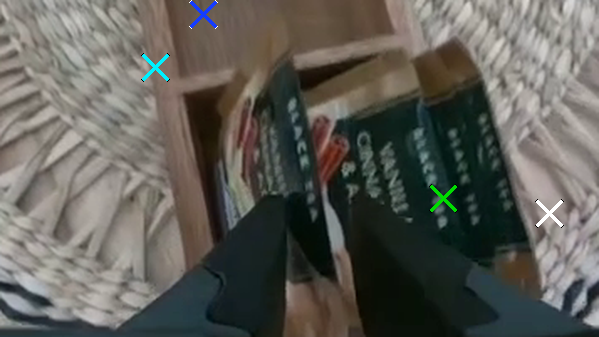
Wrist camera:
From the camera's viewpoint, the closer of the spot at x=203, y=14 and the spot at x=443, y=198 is the spot at x=443, y=198.
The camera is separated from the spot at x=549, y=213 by 21 centimetres.
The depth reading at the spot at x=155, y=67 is 15 centimetres.
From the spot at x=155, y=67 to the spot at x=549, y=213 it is 15 centimetres.
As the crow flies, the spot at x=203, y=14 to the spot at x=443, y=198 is 11 centimetres.
